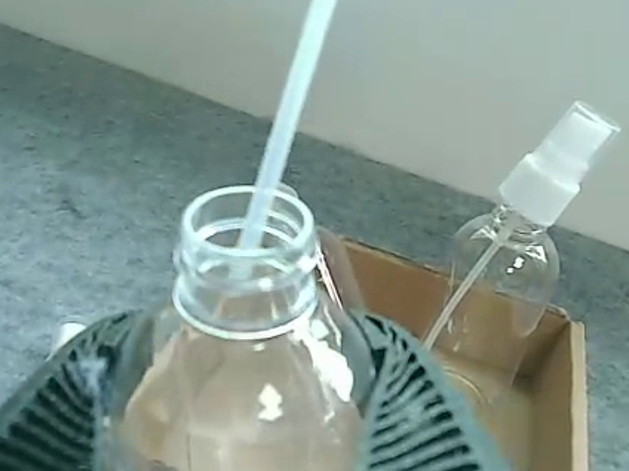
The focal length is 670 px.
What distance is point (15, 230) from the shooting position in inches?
14.00

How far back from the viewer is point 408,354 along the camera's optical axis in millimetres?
106

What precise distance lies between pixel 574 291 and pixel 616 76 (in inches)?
5.26

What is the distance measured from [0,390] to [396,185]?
29.1cm

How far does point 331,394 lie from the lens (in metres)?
0.103

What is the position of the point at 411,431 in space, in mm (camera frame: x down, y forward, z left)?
(26, 93, -13)

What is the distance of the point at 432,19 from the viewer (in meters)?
0.446

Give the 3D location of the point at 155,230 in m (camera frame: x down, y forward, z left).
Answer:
(-0.003, 0.379, 0.092)

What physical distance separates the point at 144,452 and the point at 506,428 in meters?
0.239

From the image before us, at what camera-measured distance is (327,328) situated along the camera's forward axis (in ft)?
0.349

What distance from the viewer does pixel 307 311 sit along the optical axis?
103 mm

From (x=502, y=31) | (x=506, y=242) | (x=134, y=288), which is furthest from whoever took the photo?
(x=502, y=31)

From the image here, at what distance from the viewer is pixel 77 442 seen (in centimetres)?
9.1

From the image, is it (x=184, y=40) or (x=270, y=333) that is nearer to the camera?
(x=270, y=333)

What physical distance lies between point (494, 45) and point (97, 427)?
15.81 inches

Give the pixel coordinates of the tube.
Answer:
(312,36)

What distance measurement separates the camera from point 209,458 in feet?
0.327

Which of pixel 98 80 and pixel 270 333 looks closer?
pixel 270 333

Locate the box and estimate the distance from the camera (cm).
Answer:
(557, 436), 27.2 cm
